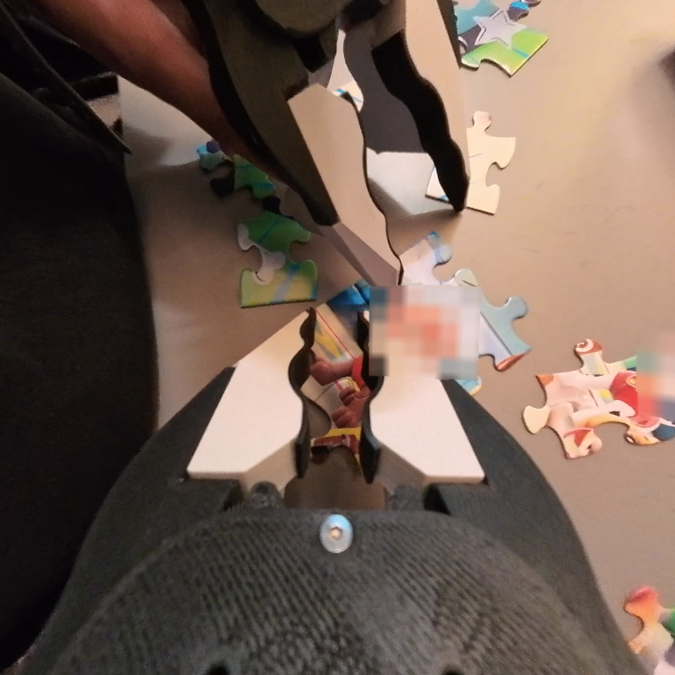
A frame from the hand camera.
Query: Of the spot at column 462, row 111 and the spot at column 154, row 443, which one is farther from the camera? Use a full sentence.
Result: Of the spot at column 154, row 443 and the spot at column 462, row 111, the one sitting further away is the spot at column 462, row 111.
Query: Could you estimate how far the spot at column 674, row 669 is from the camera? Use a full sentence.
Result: In this image, the depth of the spot at column 674, row 669 is roughly 5.0 in.
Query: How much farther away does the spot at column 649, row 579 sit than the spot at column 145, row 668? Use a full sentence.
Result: How much farther the spot at column 649, row 579 is than the spot at column 145, row 668 from the camera: 3.8 in.
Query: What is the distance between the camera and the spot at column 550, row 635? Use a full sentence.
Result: The estimated depth of the spot at column 550, row 635 from the camera is 1.6 in.
